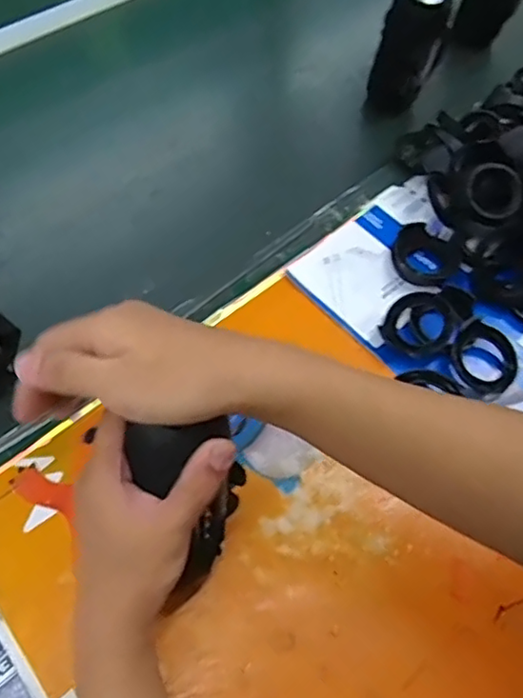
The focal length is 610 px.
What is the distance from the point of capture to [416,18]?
26.55 inches

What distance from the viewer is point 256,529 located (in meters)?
0.49

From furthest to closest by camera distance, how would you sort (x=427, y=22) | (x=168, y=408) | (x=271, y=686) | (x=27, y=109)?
1. (x=27, y=109)
2. (x=427, y=22)
3. (x=271, y=686)
4. (x=168, y=408)

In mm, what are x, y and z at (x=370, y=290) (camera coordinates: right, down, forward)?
(106, -58, 606)

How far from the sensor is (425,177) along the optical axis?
2.198ft

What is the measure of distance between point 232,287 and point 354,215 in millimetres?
166

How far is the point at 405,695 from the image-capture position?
17.26 inches

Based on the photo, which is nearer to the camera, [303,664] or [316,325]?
[303,664]

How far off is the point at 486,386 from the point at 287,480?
0.640 ft

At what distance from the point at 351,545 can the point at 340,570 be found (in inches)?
0.85

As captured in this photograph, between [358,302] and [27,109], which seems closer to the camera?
[358,302]

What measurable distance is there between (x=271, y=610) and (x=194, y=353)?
0.720ft

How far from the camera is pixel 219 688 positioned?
435 mm

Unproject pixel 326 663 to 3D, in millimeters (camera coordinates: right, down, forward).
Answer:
(43, 216, 445)

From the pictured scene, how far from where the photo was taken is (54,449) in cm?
50.4

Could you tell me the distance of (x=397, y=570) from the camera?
48.4cm

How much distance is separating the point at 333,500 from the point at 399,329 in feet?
0.56

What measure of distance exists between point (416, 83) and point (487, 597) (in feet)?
1.90

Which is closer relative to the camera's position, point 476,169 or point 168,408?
point 168,408

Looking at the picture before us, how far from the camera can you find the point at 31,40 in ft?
3.02

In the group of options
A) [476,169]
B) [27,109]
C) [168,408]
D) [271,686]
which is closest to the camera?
[168,408]

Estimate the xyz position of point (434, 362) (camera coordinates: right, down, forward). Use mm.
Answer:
(155, 11, 566)

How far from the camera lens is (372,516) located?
501 millimetres
